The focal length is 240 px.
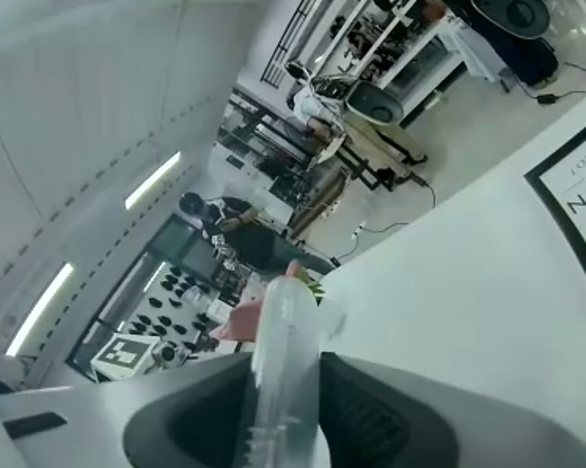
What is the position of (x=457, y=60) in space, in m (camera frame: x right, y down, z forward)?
(1.901, -2.051, 2.065)

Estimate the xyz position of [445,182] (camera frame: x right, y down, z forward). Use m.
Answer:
(1.183, -0.405, 1.635)

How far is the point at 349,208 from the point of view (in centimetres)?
323.0

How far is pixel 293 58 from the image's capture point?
2.921 metres

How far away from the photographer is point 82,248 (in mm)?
2733

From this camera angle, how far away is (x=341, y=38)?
2.380 m

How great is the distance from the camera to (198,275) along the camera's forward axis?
180.07 inches

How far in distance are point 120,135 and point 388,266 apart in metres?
3.205

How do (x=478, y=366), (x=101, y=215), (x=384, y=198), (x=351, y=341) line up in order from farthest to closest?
(x=101, y=215) > (x=384, y=198) > (x=351, y=341) > (x=478, y=366)

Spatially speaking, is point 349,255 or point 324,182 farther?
point 324,182

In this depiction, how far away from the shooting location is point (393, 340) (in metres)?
0.324

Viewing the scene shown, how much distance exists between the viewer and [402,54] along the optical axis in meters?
2.447

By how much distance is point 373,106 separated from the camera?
5.455 ft

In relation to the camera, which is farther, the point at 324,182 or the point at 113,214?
the point at 324,182

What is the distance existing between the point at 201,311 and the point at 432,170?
172.11 inches

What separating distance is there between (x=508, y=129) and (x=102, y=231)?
4808 millimetres

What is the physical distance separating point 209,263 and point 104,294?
2.090 metres

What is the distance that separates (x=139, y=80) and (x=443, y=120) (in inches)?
129.14

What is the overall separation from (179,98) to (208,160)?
7.462 ft

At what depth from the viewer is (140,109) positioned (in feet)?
7.988

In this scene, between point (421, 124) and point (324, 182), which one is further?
point (324, 182)

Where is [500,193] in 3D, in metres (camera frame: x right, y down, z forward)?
(0.297, -0.060, 0.272)

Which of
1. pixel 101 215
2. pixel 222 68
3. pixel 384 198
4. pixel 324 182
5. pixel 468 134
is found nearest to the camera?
pixel 468 134
